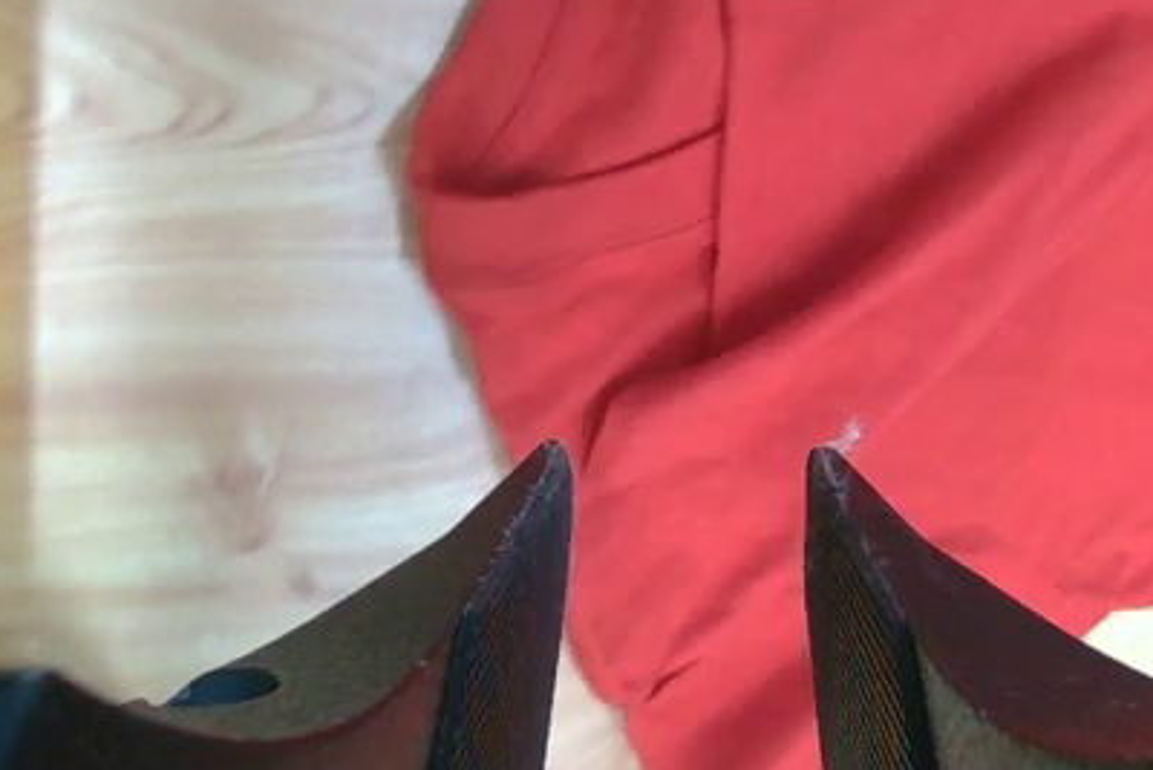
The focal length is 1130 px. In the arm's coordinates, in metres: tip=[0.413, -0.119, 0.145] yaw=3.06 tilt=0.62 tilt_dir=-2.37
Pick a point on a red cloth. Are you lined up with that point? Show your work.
Red cloth: pixel (1088, 125)
Where the gripper would land if lowered vertically: (460, 215)
Offset right in the picture ≈ 0.180 m
Offset up in the picture ≈ 0.003 m
Picture right, in the arm's axes = (cos(yaw), sin(yaw)) = (cos(3.06), sin(3.06)) = (-0.997, 0.082)
Picture up, in the arm's axes = (-sin(yaw), cos(yaw)) = (-0.082, -0.997)
Move = offset right * picture right + offset up * picture up = 0.180 * (-0.997, 0.082) + 0.003 * (-0.082, -0.997) = (-0.180, 0.012) m
Goal = tip + move = (0.413, -0.119) + (-0.180, 0.012) = (0.233, -0.107) m
Length of the move = sqrt((-0.180)^2 + 0.012^2) = 0.180 m
Lined up (within 0.02 m)? 0.180 >= 0.02, so no
